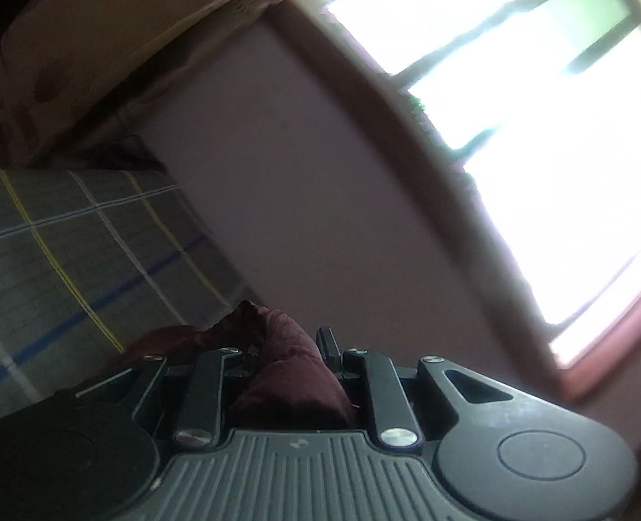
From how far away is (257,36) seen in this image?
1.733ft

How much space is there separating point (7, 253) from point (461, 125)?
0.735 meters

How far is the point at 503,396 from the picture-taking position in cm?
7.5

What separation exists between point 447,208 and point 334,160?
21.5 cm

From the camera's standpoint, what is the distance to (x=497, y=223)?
2.064ft

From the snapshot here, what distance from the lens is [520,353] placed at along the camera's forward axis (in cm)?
63.9

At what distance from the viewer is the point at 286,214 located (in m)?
0.606

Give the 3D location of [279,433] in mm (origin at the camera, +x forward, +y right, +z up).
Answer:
(64, -8, -35)

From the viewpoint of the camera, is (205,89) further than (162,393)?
Yes

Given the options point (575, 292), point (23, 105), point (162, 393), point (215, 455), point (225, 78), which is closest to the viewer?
point (215, 455)

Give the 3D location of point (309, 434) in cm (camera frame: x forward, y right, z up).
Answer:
(6.4, -0.2, -3.5)

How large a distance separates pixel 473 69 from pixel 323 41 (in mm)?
317

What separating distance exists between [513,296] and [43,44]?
924 mm

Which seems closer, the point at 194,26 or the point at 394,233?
the point at 194,26

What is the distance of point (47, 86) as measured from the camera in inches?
13.21

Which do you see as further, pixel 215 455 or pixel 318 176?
pixel 318 176

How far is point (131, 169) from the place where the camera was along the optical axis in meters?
0.508

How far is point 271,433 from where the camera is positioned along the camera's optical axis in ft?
0.209

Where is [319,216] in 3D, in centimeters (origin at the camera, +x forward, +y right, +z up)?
(60.3, -0.1, 7.6)

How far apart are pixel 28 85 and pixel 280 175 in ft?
1.514

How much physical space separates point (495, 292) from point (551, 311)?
0.668 ft

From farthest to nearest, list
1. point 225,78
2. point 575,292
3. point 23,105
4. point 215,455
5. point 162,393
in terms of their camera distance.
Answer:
point 575,292
point 225,78
point 23,105
point 162,393
point 215,455

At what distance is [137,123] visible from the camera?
56.9cm
